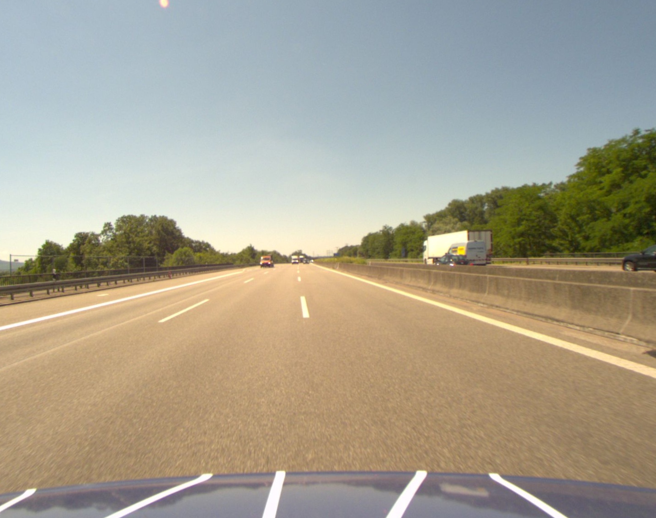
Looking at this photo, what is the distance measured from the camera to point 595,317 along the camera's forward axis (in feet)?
27.0

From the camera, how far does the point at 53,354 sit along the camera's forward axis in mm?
7255

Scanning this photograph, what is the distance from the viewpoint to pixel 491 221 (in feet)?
230

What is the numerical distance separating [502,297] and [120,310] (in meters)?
12.2

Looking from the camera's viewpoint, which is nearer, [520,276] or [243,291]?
[520,276]

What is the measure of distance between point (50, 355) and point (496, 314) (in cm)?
1041

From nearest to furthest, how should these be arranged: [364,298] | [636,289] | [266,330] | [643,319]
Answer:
[643,319] → [266,330] → [636,289] → [364,298]

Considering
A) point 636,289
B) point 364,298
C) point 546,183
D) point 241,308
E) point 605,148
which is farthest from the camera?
point 546,183

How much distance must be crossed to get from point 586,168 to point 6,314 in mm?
58977

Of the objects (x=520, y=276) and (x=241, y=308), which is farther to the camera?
(x=520, y=276)

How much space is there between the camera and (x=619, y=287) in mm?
12281

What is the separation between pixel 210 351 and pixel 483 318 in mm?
6880

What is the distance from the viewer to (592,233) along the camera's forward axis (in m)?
46.7

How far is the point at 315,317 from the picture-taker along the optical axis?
1137cm

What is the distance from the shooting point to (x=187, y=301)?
54.5 feet

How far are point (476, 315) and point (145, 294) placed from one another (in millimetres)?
15818

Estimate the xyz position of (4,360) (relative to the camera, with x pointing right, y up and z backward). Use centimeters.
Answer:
(-576, -180, -671)

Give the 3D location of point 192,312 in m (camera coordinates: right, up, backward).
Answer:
(-4.49, -1.73, -13.00)

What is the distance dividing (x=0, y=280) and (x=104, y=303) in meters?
5.44

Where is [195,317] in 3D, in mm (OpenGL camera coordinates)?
(-3937, -1725, -11724)

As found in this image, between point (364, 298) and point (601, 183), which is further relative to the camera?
point (601, 183)

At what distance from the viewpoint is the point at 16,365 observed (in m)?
6.44

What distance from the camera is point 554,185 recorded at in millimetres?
60013
